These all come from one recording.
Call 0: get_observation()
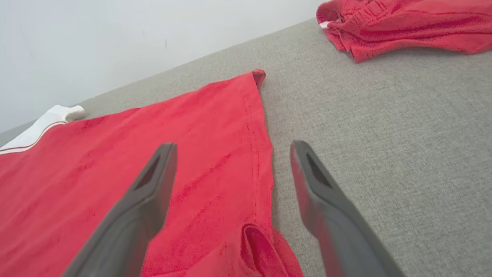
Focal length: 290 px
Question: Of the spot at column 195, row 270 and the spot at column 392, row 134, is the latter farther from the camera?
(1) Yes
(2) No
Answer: 1

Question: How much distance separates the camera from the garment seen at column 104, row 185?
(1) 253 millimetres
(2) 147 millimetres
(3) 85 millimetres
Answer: 1

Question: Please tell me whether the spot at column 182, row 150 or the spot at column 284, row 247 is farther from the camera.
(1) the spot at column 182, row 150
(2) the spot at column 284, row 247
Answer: 1

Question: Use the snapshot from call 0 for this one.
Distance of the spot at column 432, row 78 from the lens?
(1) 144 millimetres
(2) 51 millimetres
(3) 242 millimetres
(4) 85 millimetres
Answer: 3

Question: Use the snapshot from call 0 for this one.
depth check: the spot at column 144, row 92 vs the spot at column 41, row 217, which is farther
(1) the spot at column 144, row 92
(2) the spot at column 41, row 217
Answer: 1

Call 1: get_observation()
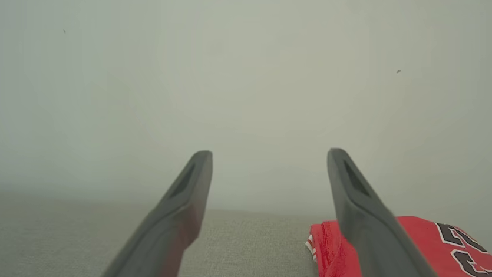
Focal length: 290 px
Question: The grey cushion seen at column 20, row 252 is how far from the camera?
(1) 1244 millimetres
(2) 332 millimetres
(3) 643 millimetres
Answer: 2

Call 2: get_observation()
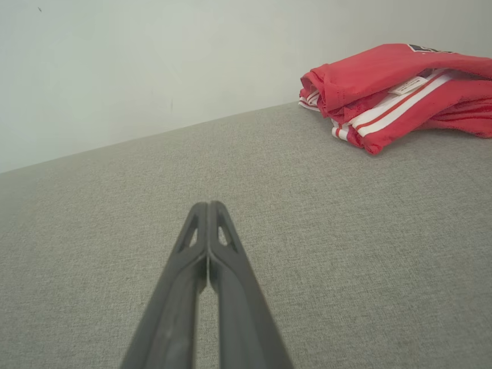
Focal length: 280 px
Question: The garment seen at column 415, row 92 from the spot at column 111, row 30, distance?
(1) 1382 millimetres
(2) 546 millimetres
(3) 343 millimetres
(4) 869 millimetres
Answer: 2

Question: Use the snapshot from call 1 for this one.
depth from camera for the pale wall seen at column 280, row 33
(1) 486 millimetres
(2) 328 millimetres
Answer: 1

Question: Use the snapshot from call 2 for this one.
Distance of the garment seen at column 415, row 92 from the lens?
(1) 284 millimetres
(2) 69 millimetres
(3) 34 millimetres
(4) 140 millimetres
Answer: 1

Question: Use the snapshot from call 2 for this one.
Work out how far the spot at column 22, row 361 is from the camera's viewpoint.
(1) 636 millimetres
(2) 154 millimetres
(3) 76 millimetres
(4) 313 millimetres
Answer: 2

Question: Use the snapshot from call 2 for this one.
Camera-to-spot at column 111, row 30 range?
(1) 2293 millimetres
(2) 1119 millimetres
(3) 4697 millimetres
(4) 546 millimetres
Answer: 4

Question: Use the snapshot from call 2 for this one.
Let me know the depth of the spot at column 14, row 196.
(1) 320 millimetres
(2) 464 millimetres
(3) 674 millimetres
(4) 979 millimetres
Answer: 1

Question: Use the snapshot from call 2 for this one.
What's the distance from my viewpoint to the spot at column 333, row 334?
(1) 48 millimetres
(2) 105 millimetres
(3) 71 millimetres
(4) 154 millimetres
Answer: 4

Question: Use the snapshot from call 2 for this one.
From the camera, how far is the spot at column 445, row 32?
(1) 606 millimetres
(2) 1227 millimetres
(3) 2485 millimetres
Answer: 1

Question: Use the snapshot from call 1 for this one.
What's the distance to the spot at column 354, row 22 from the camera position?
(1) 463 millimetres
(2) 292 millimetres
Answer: 1

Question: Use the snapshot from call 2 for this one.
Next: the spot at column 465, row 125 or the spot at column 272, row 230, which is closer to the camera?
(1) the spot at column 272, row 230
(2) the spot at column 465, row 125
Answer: 1

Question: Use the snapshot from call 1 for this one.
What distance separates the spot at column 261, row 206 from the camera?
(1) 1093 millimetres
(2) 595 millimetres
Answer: 2

